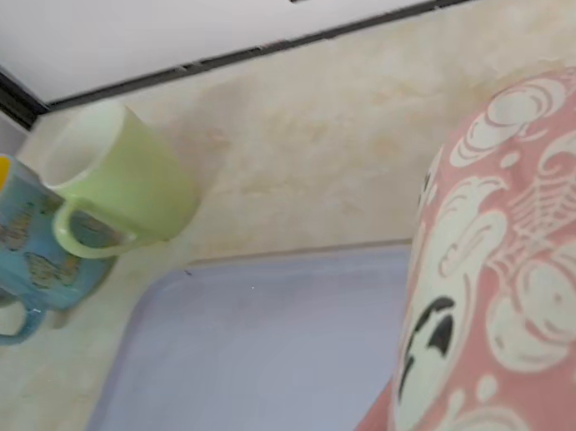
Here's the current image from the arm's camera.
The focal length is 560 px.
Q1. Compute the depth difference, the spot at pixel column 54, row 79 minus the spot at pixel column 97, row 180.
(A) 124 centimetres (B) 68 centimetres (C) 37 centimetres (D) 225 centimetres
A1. (C) 37 centimetres

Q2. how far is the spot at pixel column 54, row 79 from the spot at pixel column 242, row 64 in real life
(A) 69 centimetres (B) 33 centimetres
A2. (B) 33 centimetres

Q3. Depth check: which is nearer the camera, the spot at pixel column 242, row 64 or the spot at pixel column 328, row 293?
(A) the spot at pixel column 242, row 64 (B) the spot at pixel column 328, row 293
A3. (B) the spot at pixel column 328, row 293

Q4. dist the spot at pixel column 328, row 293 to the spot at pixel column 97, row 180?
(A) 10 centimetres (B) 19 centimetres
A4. (B) 19 centimetres

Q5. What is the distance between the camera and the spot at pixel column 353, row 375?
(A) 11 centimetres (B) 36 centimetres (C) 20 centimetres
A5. (B) 36 centimetres

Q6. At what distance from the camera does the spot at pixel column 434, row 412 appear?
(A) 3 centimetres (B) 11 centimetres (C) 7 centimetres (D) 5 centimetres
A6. (C) 7 centimetres

